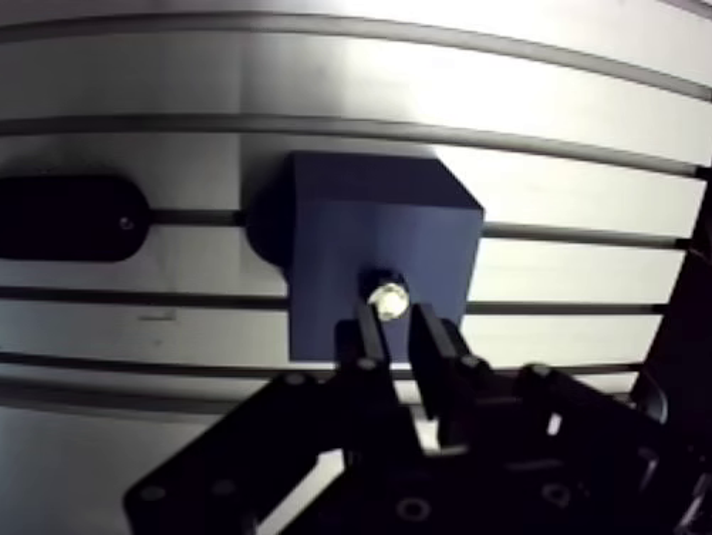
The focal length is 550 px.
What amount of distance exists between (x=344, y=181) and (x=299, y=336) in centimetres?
6.8

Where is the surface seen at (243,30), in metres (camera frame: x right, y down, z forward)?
(-0.050, -0.111, 0.233)

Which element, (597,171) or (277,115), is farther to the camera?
(597,171)

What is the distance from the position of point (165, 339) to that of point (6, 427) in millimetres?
145

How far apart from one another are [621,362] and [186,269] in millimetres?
303

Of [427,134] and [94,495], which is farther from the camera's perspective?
[94,495]

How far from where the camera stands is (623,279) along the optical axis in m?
0.33

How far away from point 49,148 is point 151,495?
8.72 inches

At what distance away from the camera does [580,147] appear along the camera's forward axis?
287mm

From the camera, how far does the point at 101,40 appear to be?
0.22 metres

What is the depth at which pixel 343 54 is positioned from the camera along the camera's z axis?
24.4cm

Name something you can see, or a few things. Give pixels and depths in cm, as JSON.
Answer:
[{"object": "slotted aluminium table", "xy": [125, 73], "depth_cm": 23.2}]

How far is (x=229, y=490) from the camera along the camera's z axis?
0.307 ft

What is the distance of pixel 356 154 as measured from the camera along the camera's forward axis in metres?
0.26

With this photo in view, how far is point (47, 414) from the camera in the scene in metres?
0.30

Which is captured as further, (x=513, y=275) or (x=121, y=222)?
(x=513, y=275)

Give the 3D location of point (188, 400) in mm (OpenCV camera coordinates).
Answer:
(-105, 85, 328)

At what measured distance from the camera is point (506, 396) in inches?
4.66
